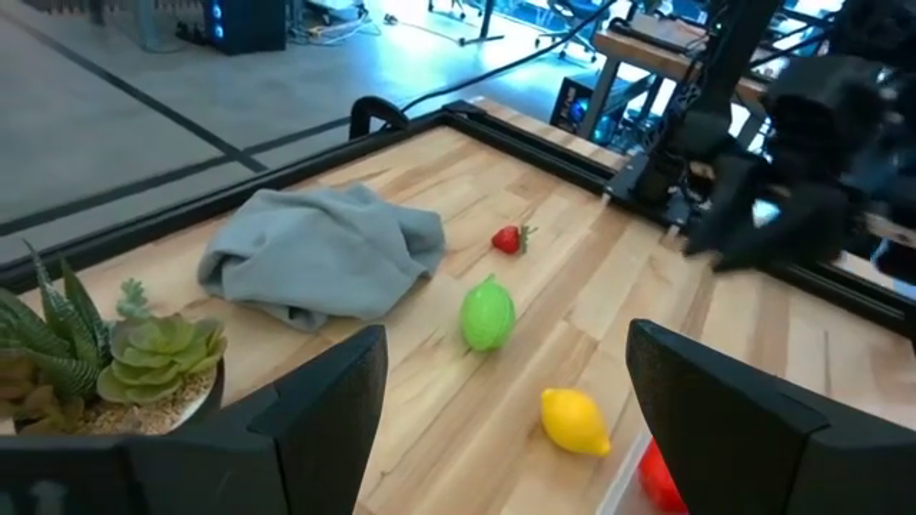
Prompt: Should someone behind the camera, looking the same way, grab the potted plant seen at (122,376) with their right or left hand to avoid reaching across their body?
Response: left

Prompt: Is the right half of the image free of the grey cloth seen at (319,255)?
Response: yes

